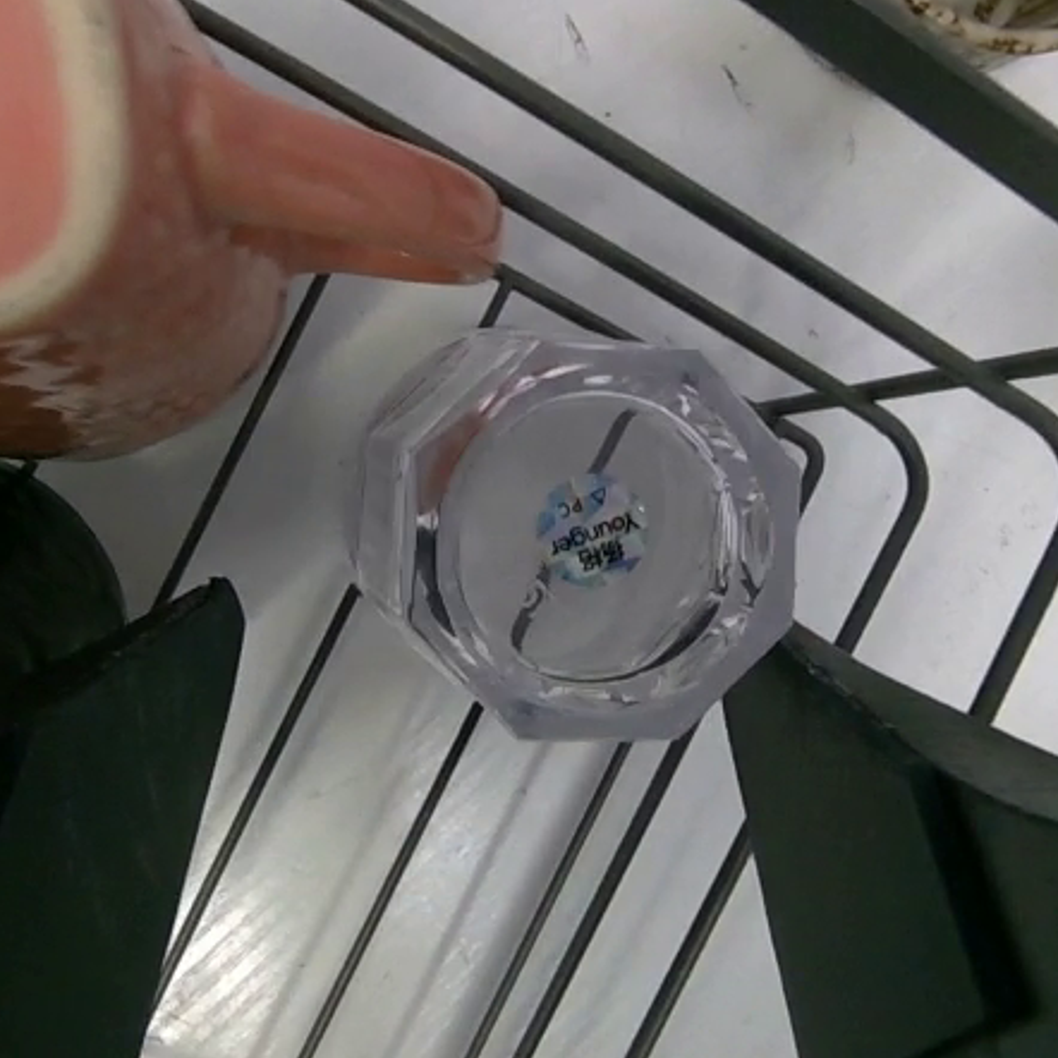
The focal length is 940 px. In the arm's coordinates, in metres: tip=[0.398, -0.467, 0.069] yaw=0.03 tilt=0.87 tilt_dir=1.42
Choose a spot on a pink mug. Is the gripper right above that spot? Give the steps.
Pink mug: pixel (34, 228)
Where the gripper would land: (476, 610)
Gap right in the image ≈ -0.047 m
Gap up in the image ≈ 0.042 m
Image right, in the arm's axes = (cos(yaw), sin(yaw)) = (cos(0.03), sin(0.03)) = (1.000, 0.030)
Image up, in the arm's axes = (-sin(yaw), cos(yaw)) = (-0.030, 1.000)
Move = gap right · image right + gap up · image up = -0.047 · (1.000, 0.030) + 0.042 · (-0.030, 1.000) = (-0.048, 0.041) m
Goal = tip + move = (0.398, -0.467) + (-0.048, 0.041) = (0.350, -0.426) m
Length of the move = √((-0.048)² + 0.041²) = 0.063 m
Lined up (within 0.02 m)? 0.063 ≥ 0.02, so no
